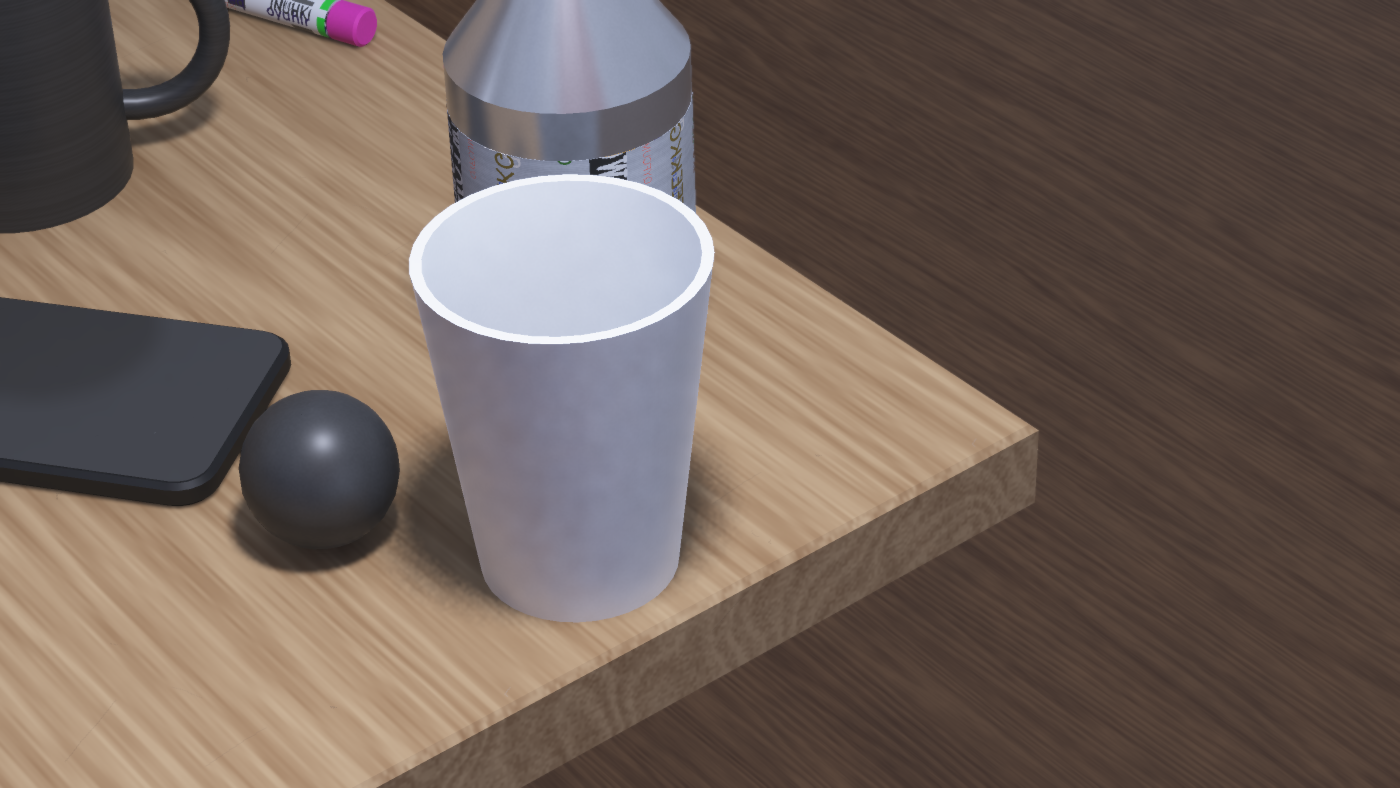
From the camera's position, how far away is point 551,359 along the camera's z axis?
0.723 meters

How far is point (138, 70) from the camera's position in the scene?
1024 millimetres

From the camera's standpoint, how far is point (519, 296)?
791 mm

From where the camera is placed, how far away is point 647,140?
80.9 cm

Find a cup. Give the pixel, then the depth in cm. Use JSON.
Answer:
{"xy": [569, 407], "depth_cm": 73.3}

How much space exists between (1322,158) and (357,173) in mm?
1683

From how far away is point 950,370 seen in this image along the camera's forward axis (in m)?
2.290

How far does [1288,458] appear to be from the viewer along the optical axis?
7.192 ft

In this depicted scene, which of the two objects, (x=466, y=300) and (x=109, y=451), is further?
(x=109, y=451)

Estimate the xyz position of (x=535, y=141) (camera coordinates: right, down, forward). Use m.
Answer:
(-0.044, -0.067, 0.801)

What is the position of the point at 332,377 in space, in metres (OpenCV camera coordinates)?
(-0.107, -0.005, 0.877)

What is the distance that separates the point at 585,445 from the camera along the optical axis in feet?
2.436

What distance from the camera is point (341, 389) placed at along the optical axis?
2.860ft

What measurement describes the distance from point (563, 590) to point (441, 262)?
0.091 m

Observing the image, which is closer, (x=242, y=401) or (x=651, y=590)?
(x=651, y=590)

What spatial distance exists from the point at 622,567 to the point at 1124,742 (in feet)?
4.029

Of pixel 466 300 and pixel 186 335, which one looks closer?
pixel 466 300

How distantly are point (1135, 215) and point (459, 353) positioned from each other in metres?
1.779
